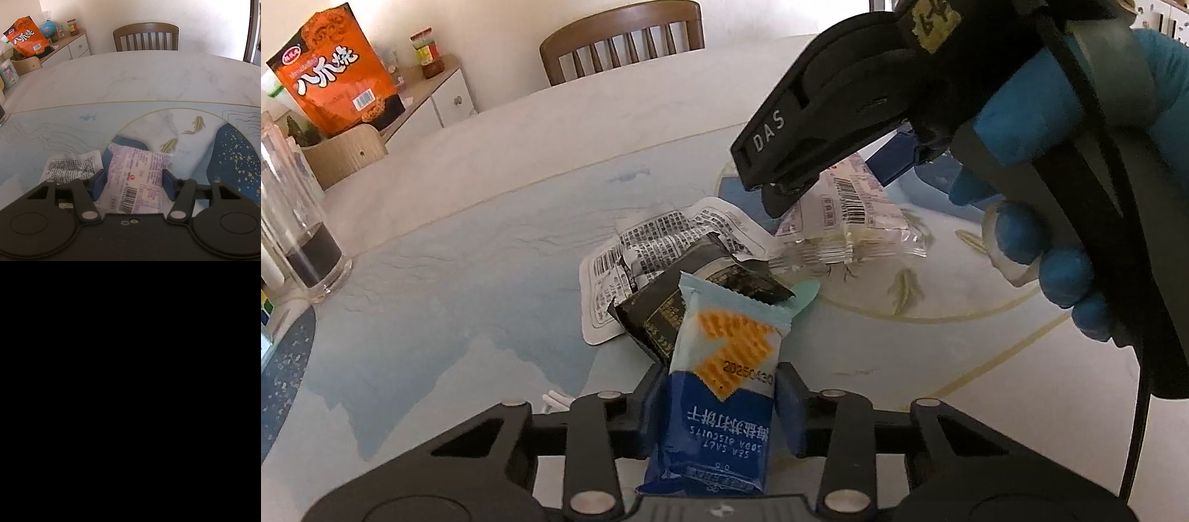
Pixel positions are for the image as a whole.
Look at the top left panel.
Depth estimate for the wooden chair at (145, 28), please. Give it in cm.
83.5
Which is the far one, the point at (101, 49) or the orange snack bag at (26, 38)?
point at (101, 49)
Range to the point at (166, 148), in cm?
20.3
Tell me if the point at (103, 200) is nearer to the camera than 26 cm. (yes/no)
Yes
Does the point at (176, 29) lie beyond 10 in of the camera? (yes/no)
Yes
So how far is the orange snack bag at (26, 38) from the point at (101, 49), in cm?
67.2
